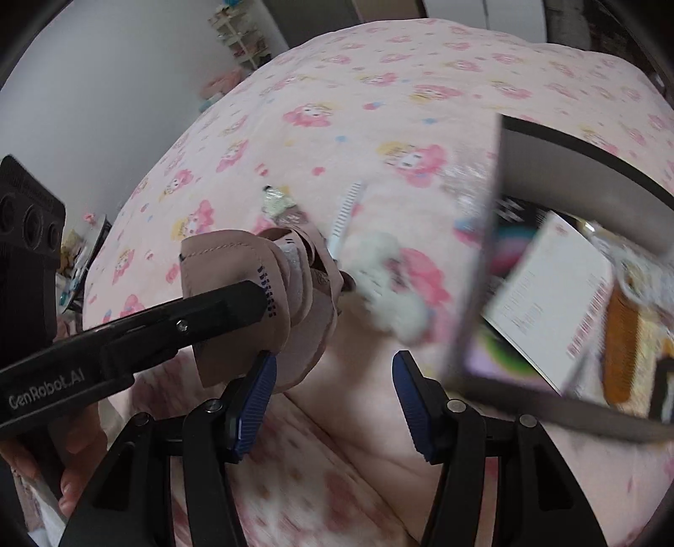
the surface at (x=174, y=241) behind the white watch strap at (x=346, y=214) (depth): 8.4 cm
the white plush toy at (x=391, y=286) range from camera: 21.0 cm
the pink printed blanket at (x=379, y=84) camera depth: 41.2 cm
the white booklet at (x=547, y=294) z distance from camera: 15.4 cm
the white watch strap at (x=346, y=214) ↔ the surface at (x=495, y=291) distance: 18.4 cm
